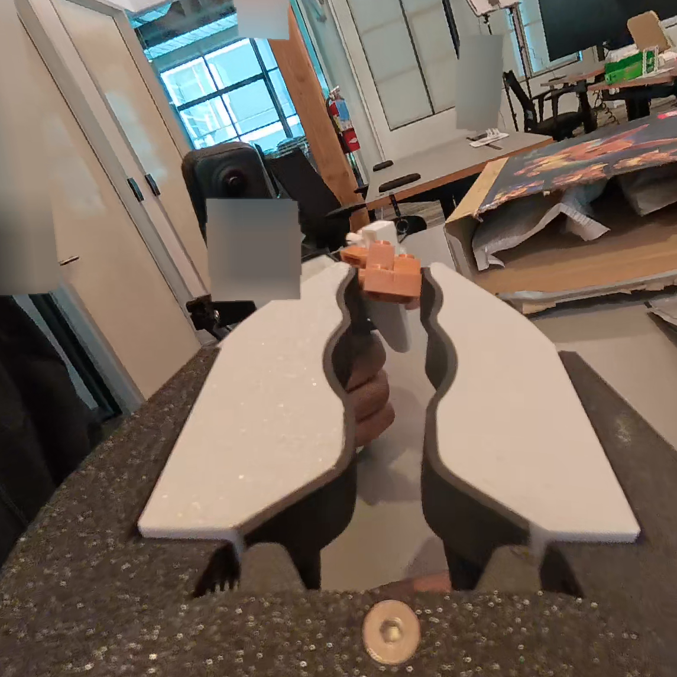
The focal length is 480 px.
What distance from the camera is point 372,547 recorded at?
24.7cm

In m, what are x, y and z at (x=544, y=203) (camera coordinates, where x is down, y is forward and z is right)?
(-0.139, 0.460, 0.213)

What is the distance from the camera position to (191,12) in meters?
4.614

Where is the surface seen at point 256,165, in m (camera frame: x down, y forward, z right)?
(-0.105, 0.286, -0.048)

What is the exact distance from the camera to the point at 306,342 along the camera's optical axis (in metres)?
0.097

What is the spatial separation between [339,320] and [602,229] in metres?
0.430

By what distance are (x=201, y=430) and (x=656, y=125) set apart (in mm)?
616

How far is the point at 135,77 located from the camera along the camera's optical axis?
375.5 centimetres

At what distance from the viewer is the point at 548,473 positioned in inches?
2.75

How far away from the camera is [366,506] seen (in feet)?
0.899

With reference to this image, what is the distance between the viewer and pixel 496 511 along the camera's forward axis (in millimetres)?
66

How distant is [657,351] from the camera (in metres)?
0.282

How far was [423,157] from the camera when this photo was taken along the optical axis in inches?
99.21

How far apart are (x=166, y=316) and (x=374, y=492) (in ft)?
10.461

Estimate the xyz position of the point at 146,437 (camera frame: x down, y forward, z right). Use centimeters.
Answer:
(1.5, 8.0, -2.9)
